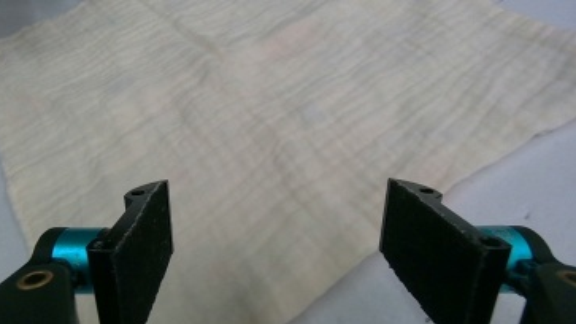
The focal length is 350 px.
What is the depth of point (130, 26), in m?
0.254
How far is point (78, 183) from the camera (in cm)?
17.6
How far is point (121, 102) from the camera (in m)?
0.206
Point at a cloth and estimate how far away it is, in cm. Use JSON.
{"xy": [275, 102], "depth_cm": 18.8}
